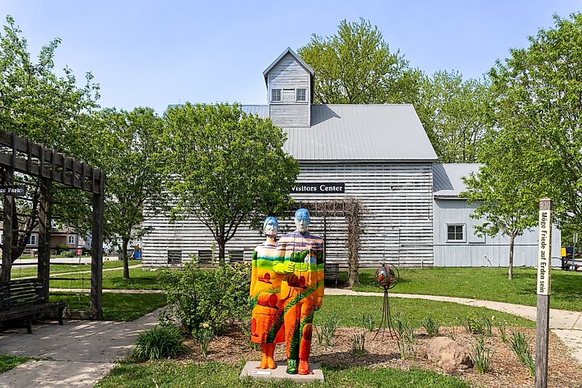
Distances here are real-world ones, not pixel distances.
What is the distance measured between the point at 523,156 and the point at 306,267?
10.9m

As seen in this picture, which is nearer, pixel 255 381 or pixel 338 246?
pixel 255 381

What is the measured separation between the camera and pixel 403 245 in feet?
80.3

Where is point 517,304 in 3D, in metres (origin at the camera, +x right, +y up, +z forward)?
(6.40, -3.11, 13.99)

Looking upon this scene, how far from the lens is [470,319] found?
9.45m

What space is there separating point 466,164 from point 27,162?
25.4 metres

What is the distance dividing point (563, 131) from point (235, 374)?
461 inches

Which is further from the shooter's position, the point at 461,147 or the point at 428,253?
the point at 461,147

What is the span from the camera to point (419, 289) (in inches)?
662

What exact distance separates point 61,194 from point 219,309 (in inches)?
264

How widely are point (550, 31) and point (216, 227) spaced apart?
1246 cm

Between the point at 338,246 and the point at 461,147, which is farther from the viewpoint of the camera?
the point at 461,147

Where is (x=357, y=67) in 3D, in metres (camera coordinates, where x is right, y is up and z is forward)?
(5.22, 10.00, 39.06)

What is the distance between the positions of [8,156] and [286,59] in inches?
811

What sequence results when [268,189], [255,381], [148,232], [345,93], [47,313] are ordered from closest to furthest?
[255,381], [47,313], [268,189], [148,232], [345,93]

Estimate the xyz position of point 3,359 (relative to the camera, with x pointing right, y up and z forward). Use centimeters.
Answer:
(-433, -248, 744)

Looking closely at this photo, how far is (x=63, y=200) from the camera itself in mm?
12992

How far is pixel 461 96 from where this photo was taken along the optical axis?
43.6 meters

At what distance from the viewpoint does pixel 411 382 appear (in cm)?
654

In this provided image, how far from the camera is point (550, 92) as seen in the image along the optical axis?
14.8 metres

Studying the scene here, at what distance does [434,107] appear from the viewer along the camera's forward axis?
4312 centimetres

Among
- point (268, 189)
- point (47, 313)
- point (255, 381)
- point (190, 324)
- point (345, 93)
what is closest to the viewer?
point (255, 381)

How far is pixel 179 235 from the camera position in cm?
2438
